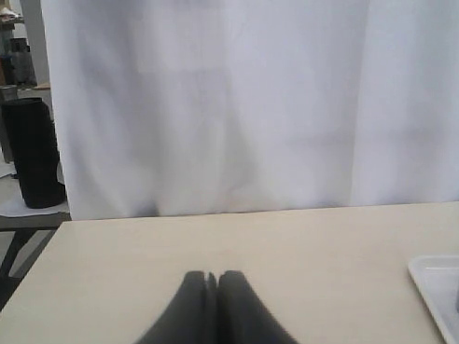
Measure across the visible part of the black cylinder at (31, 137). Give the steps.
Actual span ≈ 17.8 cm
Opposite edges: (22, 99), (49, 206)
Span in pixels = √((49 − 22)² + (206 − 99)²) = 110 px
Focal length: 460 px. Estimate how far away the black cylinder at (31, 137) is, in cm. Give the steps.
Depth = focal length × actual span ÷ span in pixels = 460 × 17.8 ÷ 110 = 74.4 cm
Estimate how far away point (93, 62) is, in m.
0.59
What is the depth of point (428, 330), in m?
0.43
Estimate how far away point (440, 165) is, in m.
0.67
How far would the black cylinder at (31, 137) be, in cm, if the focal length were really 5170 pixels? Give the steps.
Depth = focal length × actual span ÷ span in pixels = 5170 × 17.8 ÷ 110 = 836.6 cm
